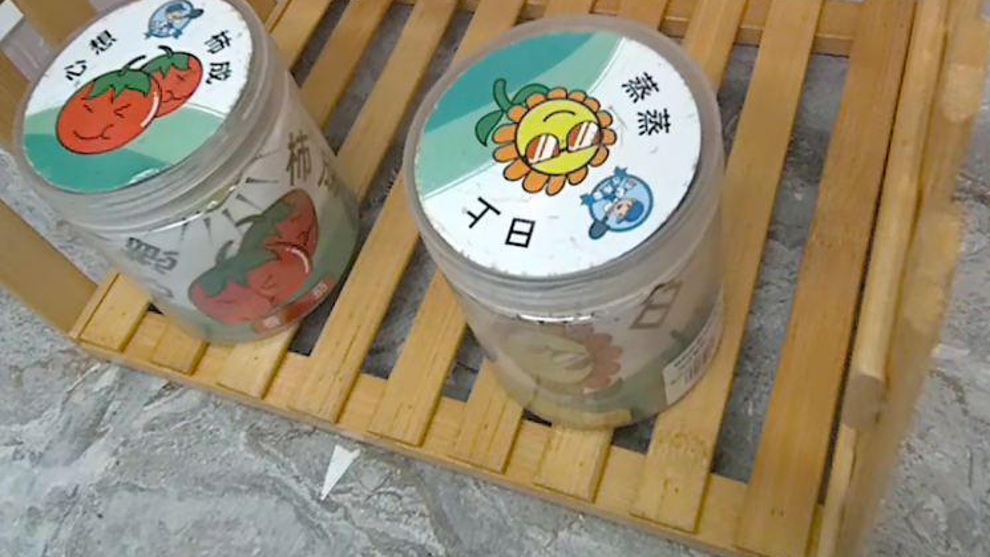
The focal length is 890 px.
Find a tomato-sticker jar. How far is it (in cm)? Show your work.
Location: (174, 148)
Edge pixels: (108, 252), (291, 81)
Apparent size = sqrt((291 - 108)^2 + (252 - 81)^2) = 250 px
Real size ≈ 7.4 cm
Depth = focal length * real size / apparent size = 890 * 7.4 / 250 = 26.3 cm
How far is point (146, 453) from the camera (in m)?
0.333
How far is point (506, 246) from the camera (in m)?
0.217
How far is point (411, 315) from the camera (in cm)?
33.8
